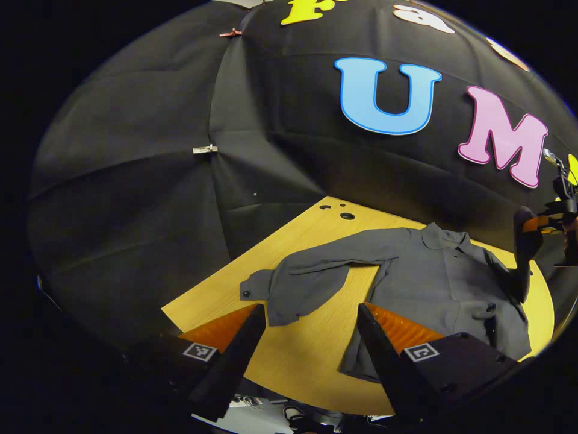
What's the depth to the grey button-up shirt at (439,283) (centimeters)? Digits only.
32

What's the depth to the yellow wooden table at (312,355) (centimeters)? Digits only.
22

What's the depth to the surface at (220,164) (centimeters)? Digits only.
70

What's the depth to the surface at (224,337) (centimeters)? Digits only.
9

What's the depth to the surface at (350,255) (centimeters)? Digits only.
42

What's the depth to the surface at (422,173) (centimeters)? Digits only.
50

